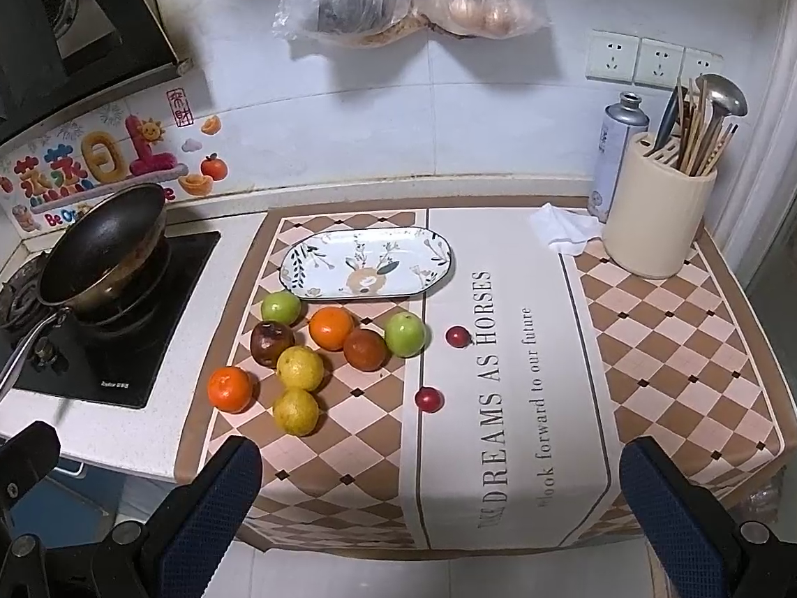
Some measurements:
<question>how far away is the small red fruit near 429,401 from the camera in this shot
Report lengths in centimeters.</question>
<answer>I'd say 52 cm.</answer>
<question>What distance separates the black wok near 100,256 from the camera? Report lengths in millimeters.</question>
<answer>Roughly 656 mm from the viewpoint.</answer>
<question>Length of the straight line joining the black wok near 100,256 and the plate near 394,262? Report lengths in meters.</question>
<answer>Around 0.61 m.</answer>
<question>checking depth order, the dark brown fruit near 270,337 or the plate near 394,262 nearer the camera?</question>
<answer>The dark brown fruit is closest.</answer>
